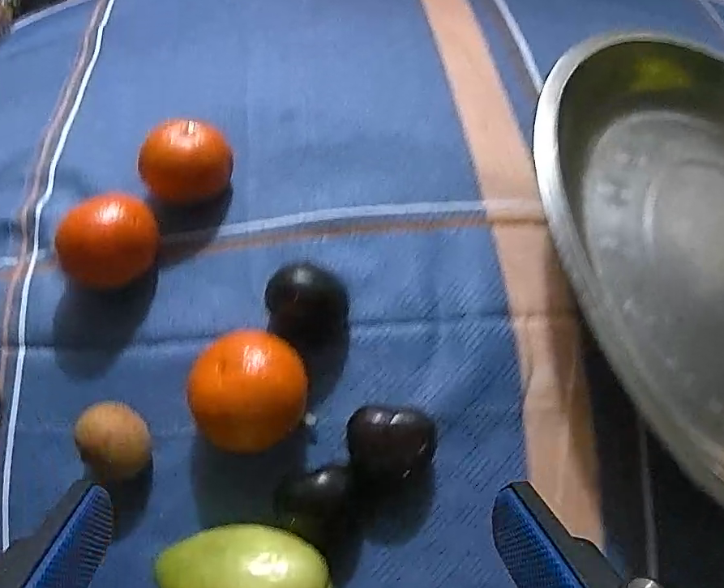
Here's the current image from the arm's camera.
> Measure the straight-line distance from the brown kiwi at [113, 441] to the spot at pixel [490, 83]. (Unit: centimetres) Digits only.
21.9
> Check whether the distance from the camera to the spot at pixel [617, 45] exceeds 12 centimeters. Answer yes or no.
Yes.
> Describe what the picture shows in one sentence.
A gripper reaches over a table covered with a blue striped cloth, where orange, dark, brown and green fruit-like items lie near a large shallow container.
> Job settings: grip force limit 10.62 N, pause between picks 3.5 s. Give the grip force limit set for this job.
10.62 N
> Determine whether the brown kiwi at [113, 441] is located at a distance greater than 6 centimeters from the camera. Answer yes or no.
Yes.
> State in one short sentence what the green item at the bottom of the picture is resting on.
The green item is resting on the blue cloth.
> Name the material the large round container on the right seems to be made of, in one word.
Metal
